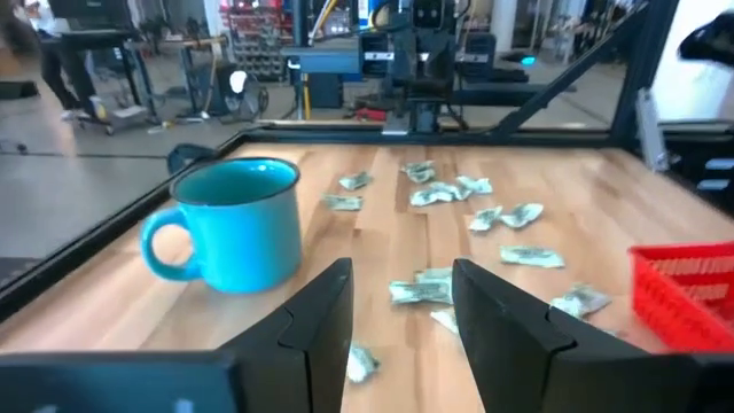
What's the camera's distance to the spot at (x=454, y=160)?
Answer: Roughly 24.1 in
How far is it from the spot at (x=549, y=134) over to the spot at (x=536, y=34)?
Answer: Roughly 121.9 in
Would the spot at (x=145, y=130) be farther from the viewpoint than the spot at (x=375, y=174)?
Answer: Yes
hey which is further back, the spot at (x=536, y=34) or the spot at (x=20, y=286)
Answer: The spot at (x=536, y=34)
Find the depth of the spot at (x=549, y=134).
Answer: Roughly 26.8 in
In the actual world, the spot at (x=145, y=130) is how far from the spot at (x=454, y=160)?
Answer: Roughly 133.8 in
